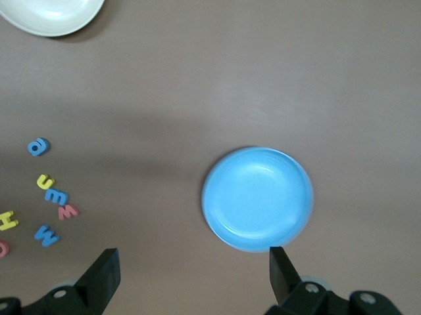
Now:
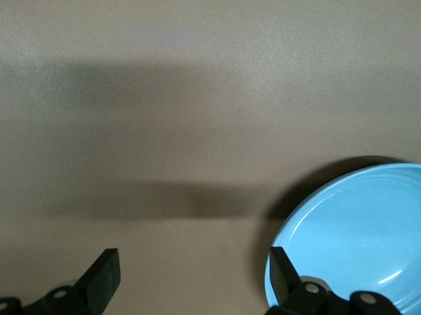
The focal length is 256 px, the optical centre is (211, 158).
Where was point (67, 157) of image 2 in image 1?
[124, 125]
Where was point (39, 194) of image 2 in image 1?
[107, 140]
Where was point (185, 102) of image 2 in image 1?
[180, 109]
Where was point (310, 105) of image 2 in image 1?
[233, 119]
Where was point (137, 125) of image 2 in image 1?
[158, 116]
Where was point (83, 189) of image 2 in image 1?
[128, 141]
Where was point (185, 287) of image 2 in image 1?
[165, 203]
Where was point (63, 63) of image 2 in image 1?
[133, 86]
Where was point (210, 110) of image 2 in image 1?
[190, 114]
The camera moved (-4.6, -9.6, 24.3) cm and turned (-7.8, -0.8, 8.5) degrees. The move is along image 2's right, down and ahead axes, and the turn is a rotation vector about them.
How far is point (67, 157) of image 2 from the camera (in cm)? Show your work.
Same point in image 1: (124, 125)
Lens distortion: small
Without the rotation = (124, 125) rotated by (7.8, 0.8, -8.5) degrees = (119, 102)
Parallax in y = 102 - 157 = -55 px
Pixels from centre = 102 - 158 = -56 px
Depth = (focal length · move down - pixels from centre · move ahead) / parallax = (256 · (-9.6) - (-56) · 24.3) / (-55) = (-2457.6 - (-1360.8)) / (-55) = -1096.8 / (-55) = 19.9 cm
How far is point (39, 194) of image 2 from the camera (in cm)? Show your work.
Same point in image 1: (107, 140)
Lens distortion: small
Without the rotation = (107, 140) rotated by (7.8, 0.8, -8.5) degrees = (106, 120)
Parallax in y = 120 - 194 = -74 px
Pixels from centre = 120 - 158 = -38 px
Depth = (focal length · move down - pixels from centre · move ahead) / parallax = (256 · (-9.6) - (-38) · 24.3) / (-74) = (-2457.6 - (-923.4)) / (-74) = -1534.2 / (-74) = 20.7 cm
